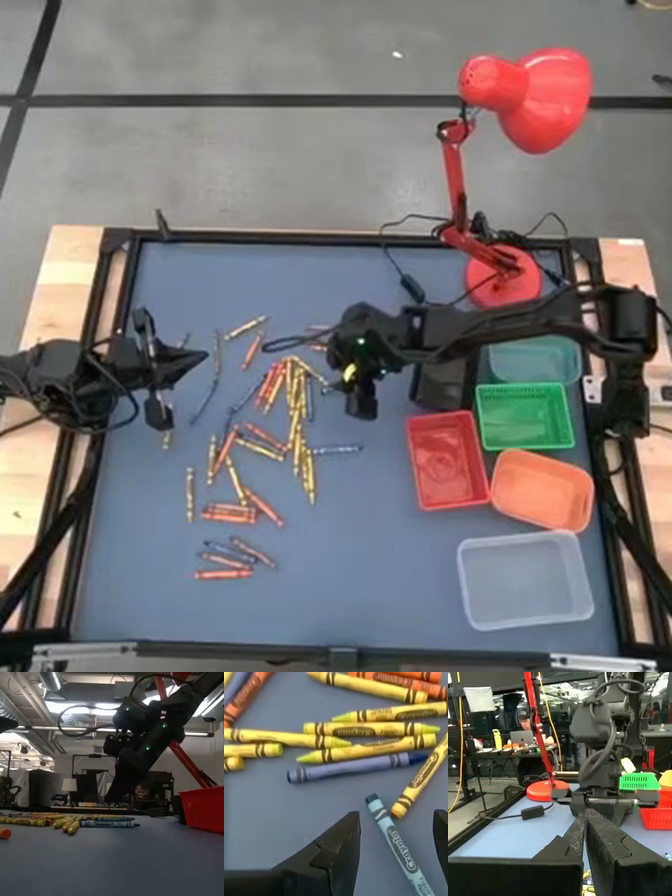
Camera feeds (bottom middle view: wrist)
Prompt: Estimate the camera's range to the light blue crayon at x=397, y=845. Use cm.
Response: 13.7

Prompt: Is pixel x=394, y=678 at less than 9.1 cm from the camera?
Response: no

Prompt: Distance of pixel x=289, y=809 from the lens? Use cm.
Response: 15.9

Prompt: How far off is pixel x=297, y=741 from the light blue crayon at x=397, y=845? Use cm.
Response: 9.4

Prompt: Which is further into the scene, pixel x=323, y=695 or pixel x=438, y=777?
Response: pixel x=323, y=695

